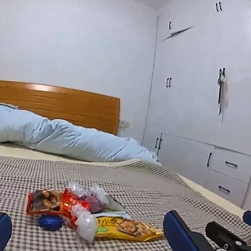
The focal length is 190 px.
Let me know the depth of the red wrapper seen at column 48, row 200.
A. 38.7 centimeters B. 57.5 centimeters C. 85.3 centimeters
A.
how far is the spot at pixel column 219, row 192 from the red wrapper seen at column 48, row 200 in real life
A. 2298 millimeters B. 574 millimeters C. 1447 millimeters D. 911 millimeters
C.
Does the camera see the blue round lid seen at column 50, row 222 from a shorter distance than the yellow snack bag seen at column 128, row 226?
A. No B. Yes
B.
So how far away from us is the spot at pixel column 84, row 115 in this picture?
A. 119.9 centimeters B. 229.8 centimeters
B.
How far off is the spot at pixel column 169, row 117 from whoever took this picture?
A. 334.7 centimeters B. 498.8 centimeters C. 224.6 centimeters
C.
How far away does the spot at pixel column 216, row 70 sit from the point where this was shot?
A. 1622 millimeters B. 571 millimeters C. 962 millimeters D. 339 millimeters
A.
